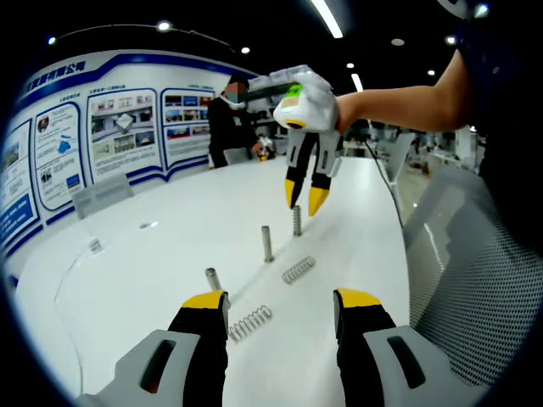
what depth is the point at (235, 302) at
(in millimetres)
~196 millimetres
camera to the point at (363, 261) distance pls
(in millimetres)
~248 millimetres
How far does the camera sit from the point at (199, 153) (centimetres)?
~239.0 centimetres
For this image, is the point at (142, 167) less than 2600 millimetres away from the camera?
yes
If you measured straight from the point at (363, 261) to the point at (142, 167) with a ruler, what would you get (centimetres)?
~232.1 centimetres
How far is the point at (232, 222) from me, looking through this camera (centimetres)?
~41.1 centimetres
